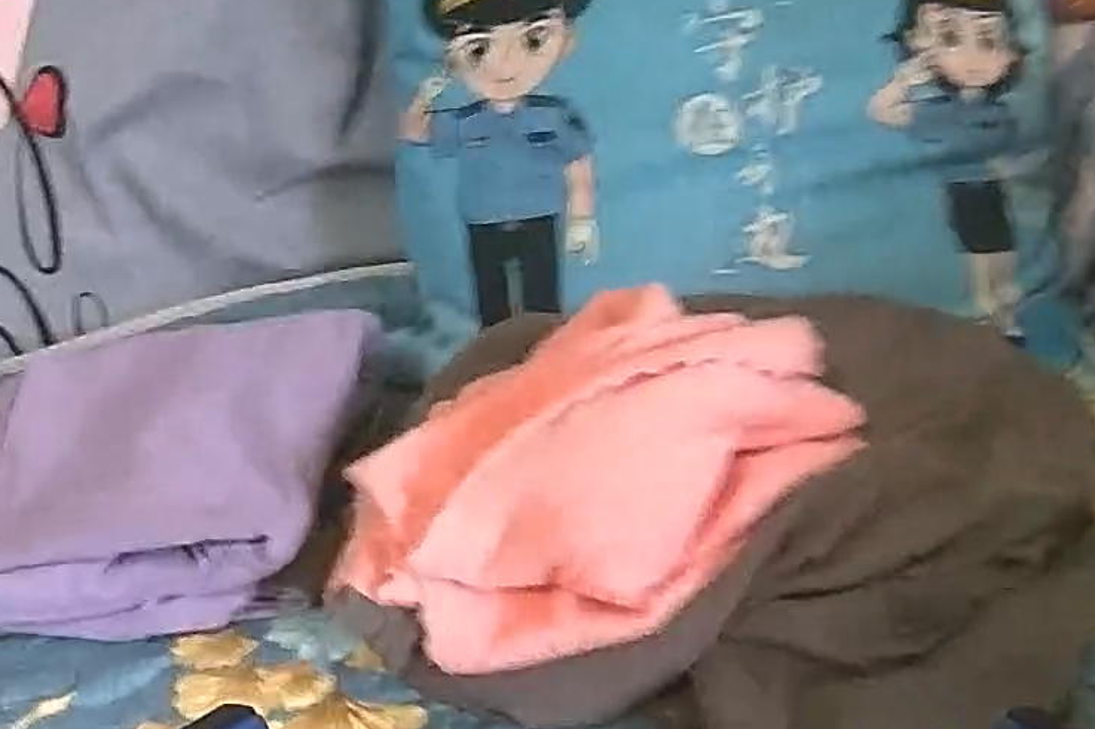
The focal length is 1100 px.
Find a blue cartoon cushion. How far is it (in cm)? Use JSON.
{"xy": [694, 43], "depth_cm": 55.4}
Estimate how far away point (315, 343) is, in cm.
53.8
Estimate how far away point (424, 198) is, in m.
0.598
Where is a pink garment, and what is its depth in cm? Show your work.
Position in the image: (587, 486)
Endpoints: (413, 610), (815, 332)
Apparent size = √((815 − 413)² + (610 − 332)²) = 489 px
Physical size ≈ 20.1 cm
Distance = focal length × physical size / apparent size = 1100 × 20.1 / 489 = 45.2 cm
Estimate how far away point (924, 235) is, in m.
0.575
